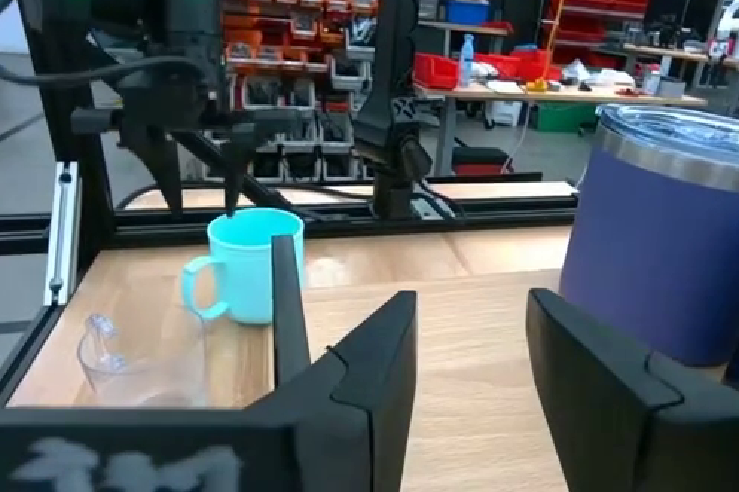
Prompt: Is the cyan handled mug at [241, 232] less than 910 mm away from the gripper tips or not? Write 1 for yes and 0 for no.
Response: 1

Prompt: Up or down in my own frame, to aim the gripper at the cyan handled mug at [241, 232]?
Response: down

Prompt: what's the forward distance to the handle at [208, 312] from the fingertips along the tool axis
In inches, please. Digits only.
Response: 11.4

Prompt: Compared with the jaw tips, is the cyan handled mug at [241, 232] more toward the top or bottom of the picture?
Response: top

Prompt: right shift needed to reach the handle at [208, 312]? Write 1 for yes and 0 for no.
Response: 0

